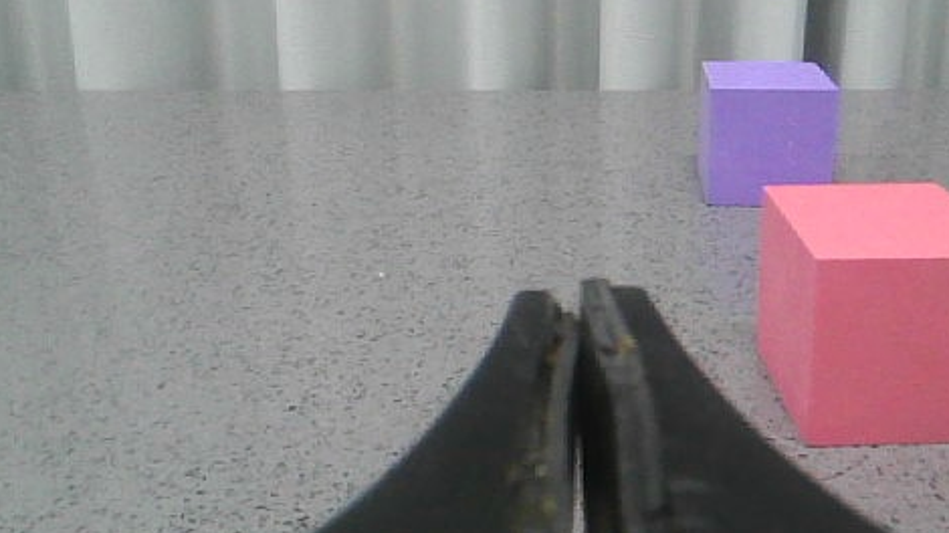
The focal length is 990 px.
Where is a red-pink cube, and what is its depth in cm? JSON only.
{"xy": [889, 289], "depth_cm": 28.4}
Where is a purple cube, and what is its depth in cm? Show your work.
Location: (768, 114)
Endpoints: (701, 133), (836, 133)
Size in pixels = 836 − 701 = 135 px
Real size ≈ 6.4 cm
Depth = focal length × real size / size in pixels = 990 × 6.4 / 135 = 46.9 cm
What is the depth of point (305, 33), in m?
0.717
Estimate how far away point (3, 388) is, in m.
0.333
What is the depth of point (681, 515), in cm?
6.6
